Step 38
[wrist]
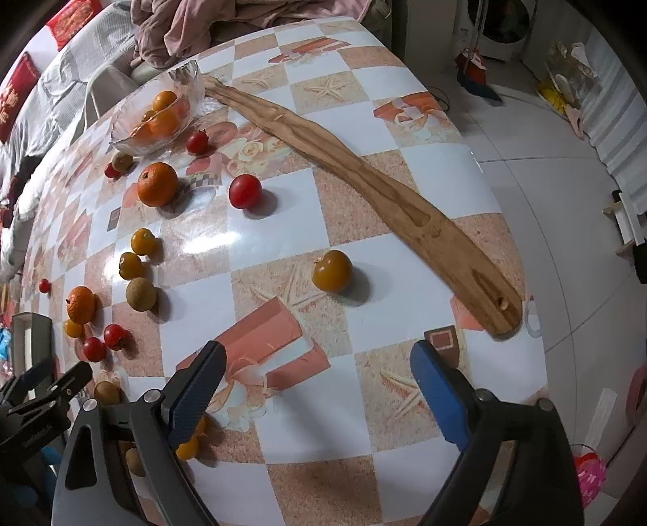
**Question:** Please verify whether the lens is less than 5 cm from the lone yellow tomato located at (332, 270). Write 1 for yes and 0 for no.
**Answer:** 0

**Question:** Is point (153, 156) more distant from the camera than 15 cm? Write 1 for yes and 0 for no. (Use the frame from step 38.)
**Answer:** 1

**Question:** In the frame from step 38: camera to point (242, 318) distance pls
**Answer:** 14.5 cm

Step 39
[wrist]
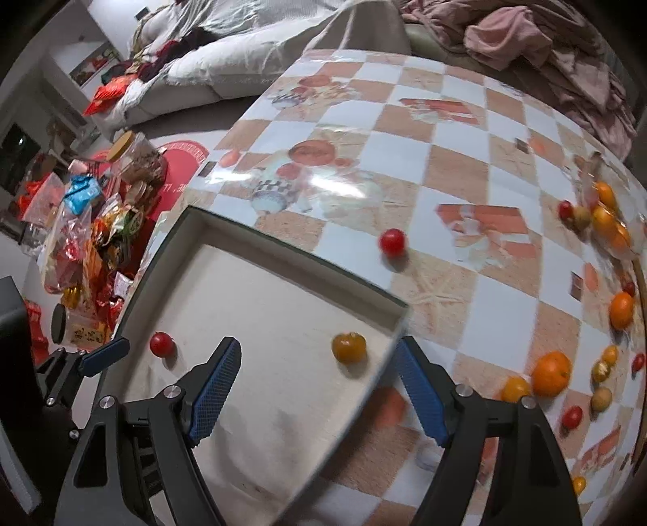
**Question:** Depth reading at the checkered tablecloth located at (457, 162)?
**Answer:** 20.0 cm

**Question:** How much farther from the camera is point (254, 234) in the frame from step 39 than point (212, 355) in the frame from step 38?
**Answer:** 8.6 cm

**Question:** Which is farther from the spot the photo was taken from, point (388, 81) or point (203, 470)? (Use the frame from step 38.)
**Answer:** point (388, 81)

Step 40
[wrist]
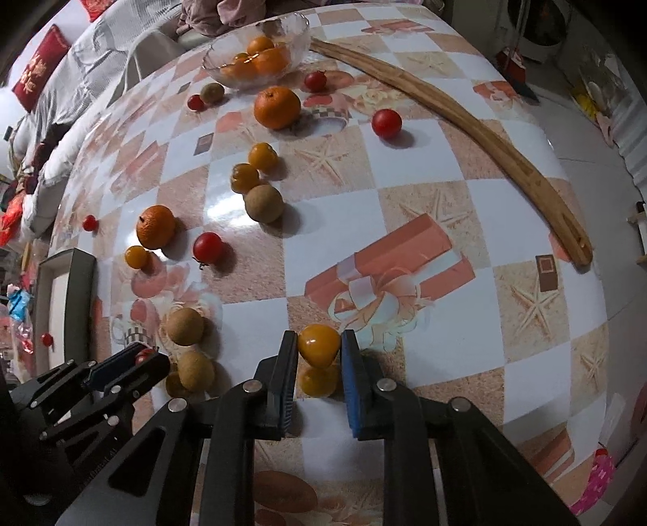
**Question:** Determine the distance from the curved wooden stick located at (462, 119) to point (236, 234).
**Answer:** 19.4 cm

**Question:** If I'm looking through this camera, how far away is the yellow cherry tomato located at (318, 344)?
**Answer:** 11.0 cm

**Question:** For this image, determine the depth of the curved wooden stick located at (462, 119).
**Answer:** 13.9 cm

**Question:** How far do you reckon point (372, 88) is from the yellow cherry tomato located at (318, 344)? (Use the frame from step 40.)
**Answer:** 21.6 cm

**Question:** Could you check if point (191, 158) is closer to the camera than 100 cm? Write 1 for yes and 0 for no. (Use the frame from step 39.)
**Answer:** 1

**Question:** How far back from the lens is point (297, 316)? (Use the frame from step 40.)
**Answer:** 14.8 cm

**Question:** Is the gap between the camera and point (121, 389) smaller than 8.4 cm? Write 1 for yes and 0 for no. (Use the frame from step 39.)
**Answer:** 0

